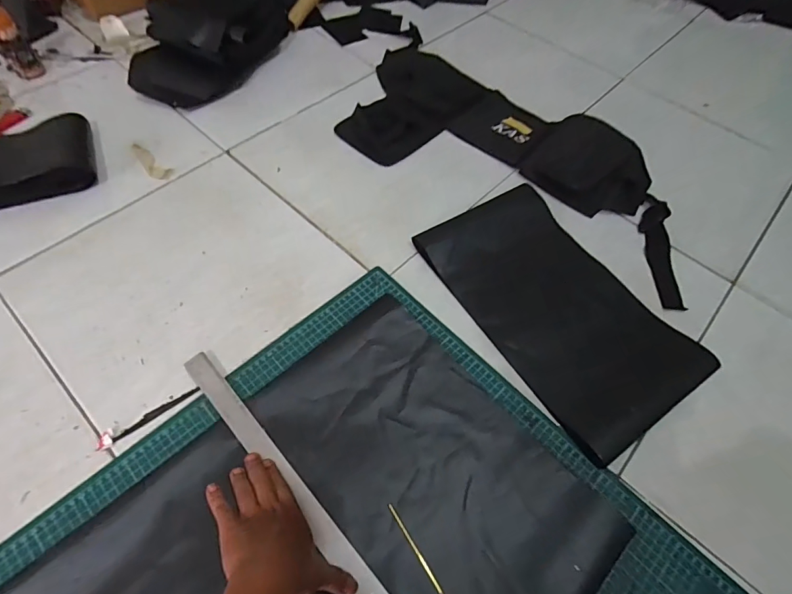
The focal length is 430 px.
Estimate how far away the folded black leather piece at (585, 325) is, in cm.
61.9
